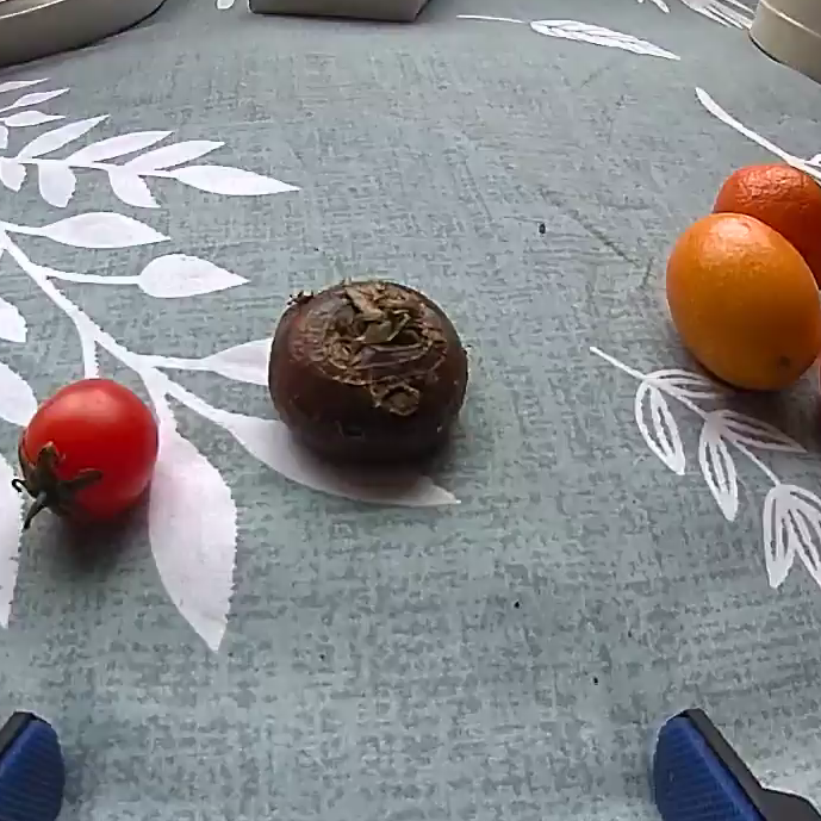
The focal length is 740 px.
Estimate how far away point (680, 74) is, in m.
0.263
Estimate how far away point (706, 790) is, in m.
0.087
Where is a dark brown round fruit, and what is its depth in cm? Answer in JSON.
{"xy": [364, 358], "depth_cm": 13.4}
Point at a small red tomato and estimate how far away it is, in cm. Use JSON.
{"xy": [86, 454], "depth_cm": 12.3}
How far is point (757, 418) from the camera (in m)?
0.151
